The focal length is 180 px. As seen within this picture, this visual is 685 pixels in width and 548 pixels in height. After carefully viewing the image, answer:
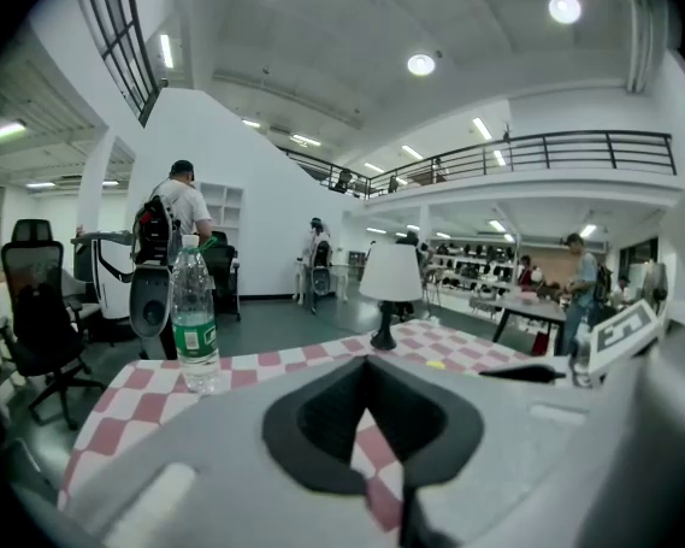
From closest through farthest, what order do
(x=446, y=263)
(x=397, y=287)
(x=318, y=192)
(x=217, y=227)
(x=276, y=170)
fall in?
(x=397, y=287)
(x=217, y=227)
(x=276, y=170)
(x=318, y=192)
(x=446, y=263)

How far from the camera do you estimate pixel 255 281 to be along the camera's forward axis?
283.8 centimetres

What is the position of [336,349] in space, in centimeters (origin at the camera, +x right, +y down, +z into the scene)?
(-2.1, 24.1, 55.5)

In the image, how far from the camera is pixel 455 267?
3.588m

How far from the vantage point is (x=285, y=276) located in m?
3.142

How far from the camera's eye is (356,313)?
2.827 metres

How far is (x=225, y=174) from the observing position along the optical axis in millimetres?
2249

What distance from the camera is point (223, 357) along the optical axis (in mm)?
1373

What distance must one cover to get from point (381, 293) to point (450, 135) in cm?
648.1

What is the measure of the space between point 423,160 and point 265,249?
4.067 m

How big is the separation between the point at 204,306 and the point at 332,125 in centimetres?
716.4

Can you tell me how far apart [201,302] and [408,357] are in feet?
1.851

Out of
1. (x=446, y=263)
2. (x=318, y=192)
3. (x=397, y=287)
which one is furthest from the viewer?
(x=446, y=263)

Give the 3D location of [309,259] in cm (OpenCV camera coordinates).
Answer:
(-51.3, -22.7, 284.5)

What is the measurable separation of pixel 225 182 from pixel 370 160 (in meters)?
6.248

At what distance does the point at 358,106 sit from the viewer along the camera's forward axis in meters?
4.311

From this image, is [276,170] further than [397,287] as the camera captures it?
Yes

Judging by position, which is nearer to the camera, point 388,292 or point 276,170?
point 388,292

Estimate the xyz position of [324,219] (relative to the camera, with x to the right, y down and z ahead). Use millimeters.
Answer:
(-354, -1039, 3393)

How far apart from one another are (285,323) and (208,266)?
3.645ft

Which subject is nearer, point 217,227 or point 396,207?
point 217,227

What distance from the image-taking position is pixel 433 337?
658mm

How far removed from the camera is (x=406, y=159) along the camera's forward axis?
6168 mm
